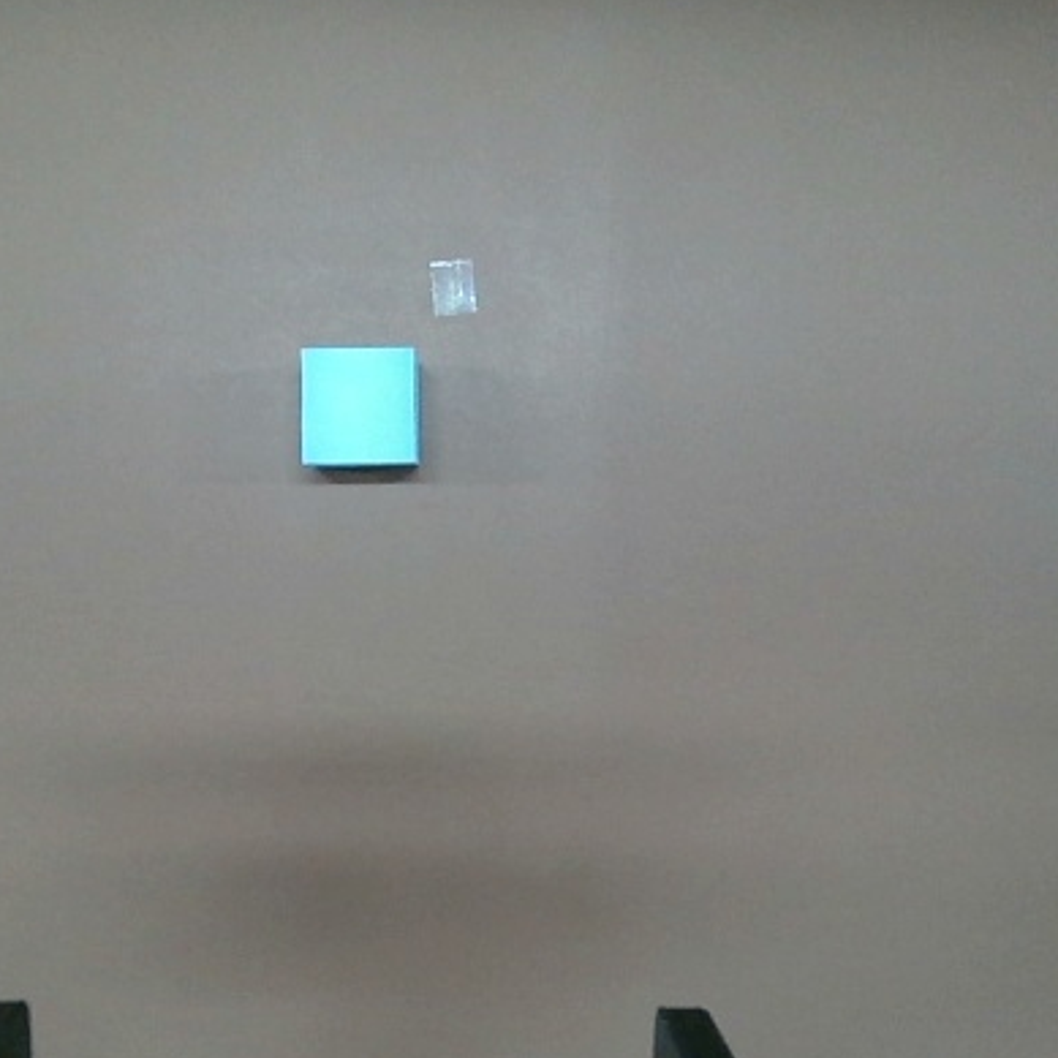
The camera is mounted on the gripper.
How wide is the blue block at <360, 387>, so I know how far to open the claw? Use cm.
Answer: ~6.1 cm
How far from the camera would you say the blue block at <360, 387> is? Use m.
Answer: ~0.557 m
